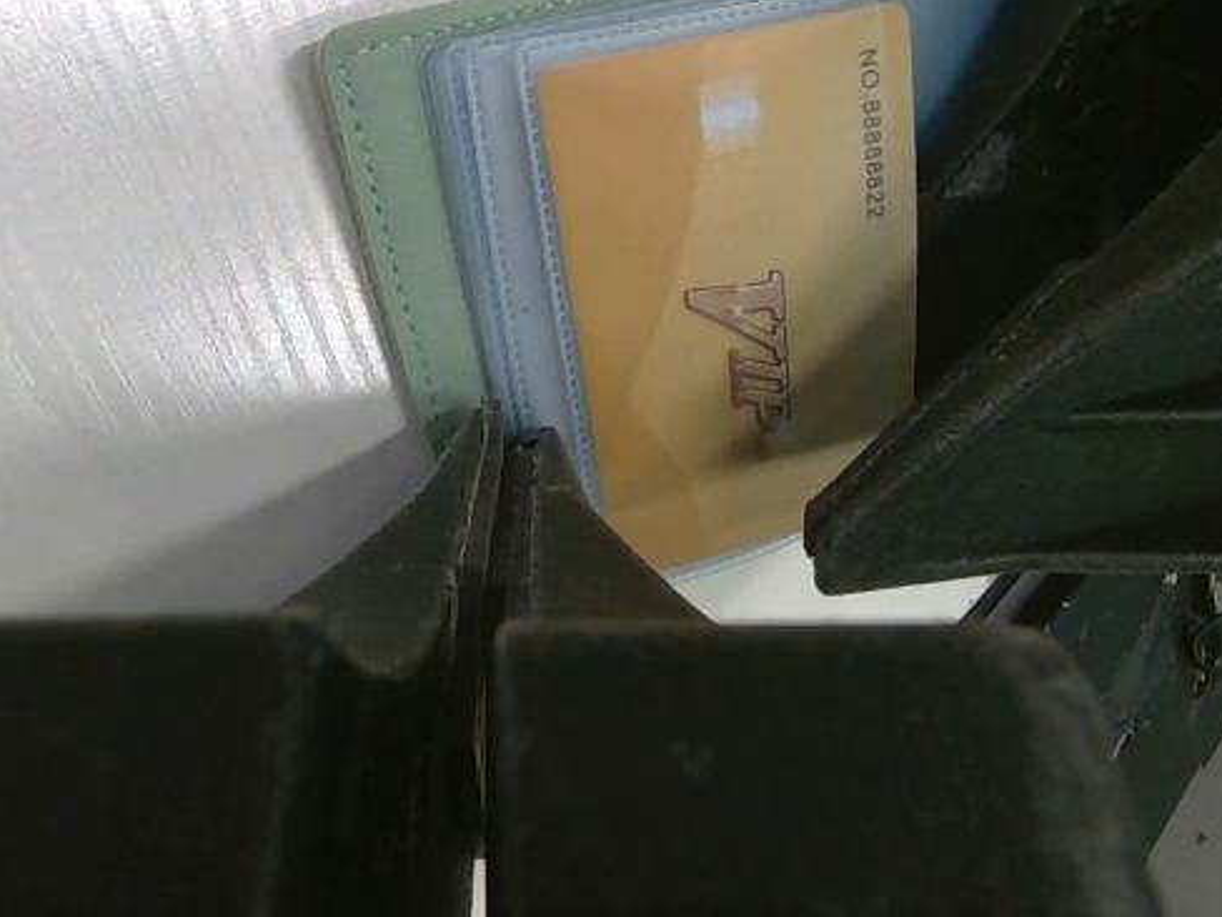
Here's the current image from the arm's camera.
Prompt: Set the gripper width for the gold card: how wide is it? Roughly is fine.
Response: It's about 53 mm across.

